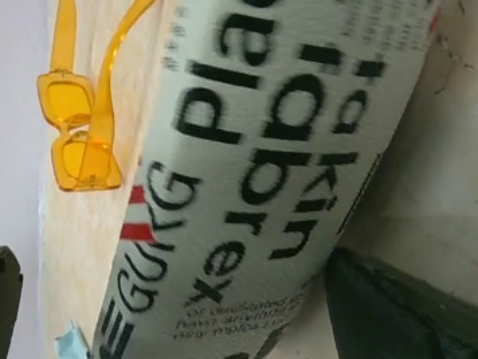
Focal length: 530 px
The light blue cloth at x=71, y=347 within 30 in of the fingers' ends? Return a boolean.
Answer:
True
